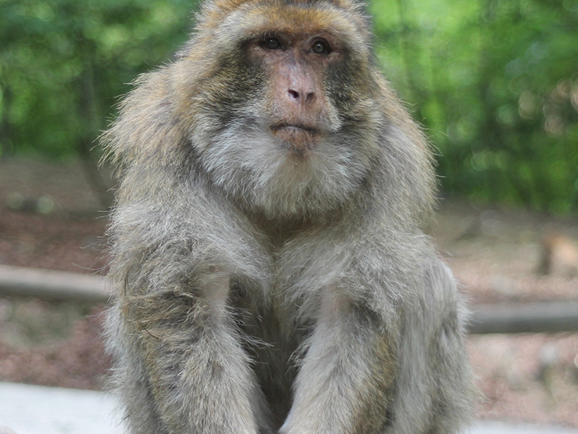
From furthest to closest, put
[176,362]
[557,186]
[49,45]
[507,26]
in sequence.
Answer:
1. [557,186]
2. [507,26]
3. [49,45]
4. [176,362]

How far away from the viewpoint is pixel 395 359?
10.1 ft

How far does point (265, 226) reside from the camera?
3.14 metres

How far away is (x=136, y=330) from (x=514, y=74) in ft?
33.5

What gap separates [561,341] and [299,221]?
5455 millimetres

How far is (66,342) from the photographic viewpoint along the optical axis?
7246 mm

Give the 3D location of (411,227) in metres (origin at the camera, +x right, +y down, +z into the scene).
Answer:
(0.46, 0.04, 3.20)

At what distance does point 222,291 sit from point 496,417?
4.40m

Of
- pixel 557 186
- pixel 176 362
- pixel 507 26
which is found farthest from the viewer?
pixel 557 186

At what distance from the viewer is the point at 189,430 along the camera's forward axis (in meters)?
2.84

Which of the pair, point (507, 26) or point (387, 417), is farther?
point (507, 26)

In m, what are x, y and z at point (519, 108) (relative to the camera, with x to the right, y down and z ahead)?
(4.01, -1.89, 14.87)

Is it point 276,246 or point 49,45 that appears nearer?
point 276,246

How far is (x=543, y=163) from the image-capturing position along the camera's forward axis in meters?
15.7

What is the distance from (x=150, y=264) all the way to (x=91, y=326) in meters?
4.69

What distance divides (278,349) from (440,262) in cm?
71

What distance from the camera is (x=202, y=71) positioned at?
3.08 meters

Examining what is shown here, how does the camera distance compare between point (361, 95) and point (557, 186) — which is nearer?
point (361, 95)

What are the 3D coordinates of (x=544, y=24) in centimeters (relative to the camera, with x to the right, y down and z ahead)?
(352, -265, 1178)

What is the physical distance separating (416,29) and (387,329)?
11.2 meters

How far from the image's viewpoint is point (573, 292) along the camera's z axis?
876 cm

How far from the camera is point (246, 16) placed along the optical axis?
3.05m

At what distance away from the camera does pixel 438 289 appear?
10.3ft
